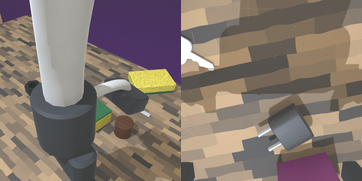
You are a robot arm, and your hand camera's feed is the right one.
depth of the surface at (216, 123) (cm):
18
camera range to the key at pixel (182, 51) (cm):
16
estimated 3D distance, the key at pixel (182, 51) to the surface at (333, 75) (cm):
14
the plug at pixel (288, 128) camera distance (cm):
16
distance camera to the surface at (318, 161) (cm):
19
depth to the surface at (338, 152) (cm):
20
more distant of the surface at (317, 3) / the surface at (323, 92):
surface at (323, 92)
